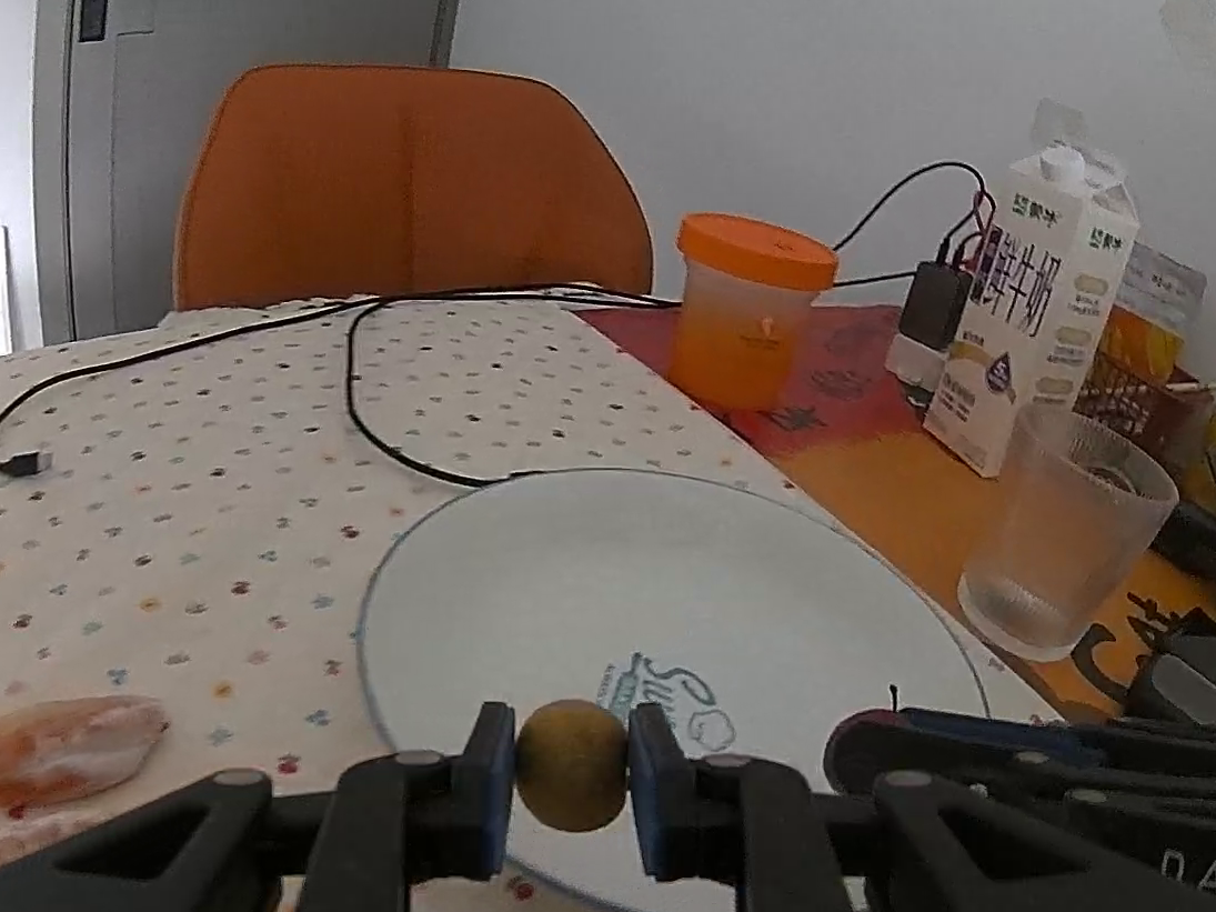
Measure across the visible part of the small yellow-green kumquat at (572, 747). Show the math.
Actual size ≈ 2.3 cm
Endpoints: (572, 700), (572, 832)
Size in the image = 832 − 700 = 132 px
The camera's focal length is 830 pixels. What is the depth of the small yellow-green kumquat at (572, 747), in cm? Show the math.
Distance = focal length × actual size / size in the image = 830 × 2.3 / 132 = 14.5 cm
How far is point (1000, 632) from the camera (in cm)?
35.1
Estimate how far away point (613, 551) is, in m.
0.32
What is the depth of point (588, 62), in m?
1.25
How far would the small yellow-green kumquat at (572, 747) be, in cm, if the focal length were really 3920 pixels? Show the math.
Distance = focal length × actual size / size in the image = 3920 × 2.3 / 132 = 68.3 cm
